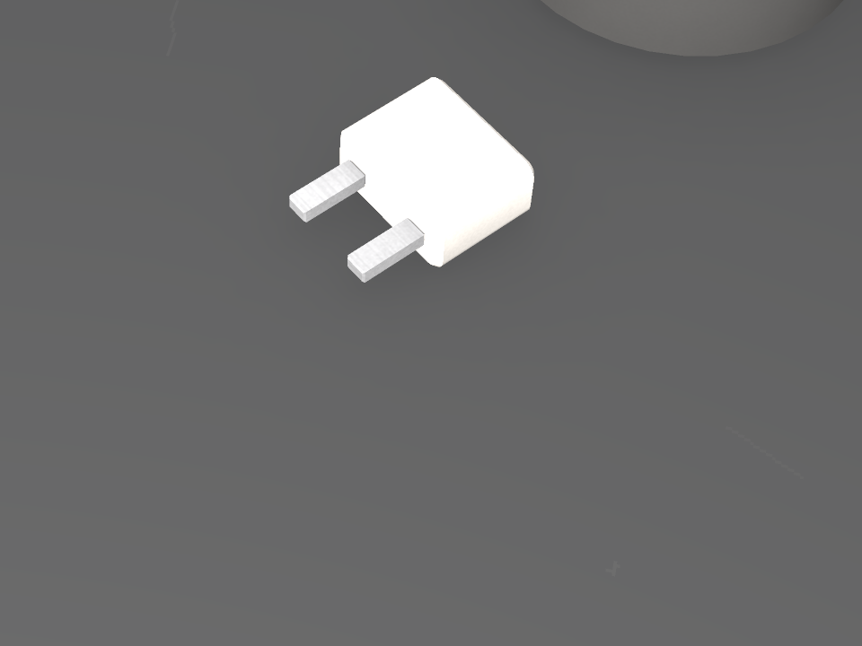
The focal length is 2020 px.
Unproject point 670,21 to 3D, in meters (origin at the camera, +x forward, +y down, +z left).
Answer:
(0.505, -0.075, -0.060)

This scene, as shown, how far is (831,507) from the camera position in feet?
1.46

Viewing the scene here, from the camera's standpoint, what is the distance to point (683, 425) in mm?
457

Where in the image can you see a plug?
(424, 178)

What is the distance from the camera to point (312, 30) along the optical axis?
51.9 cm

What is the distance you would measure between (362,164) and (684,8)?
91mm

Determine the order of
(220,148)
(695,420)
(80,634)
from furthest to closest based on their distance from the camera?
(220,148)
(695,420)
(80,634)

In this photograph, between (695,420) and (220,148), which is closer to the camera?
(695,420)

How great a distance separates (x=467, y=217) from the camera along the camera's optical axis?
467mm

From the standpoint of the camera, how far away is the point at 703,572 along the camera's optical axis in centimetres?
43.6

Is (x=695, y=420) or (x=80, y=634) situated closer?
(x=80, y=634)

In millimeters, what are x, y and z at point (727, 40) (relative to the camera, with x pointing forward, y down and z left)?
(511, -71, -75)

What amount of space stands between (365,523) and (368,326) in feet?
0.17

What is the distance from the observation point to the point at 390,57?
51.5 cm

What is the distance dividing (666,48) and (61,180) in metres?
0.15

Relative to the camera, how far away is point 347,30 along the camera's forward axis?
52.0 centimetres

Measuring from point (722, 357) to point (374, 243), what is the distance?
84 millimetres

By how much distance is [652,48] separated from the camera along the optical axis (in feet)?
1.69
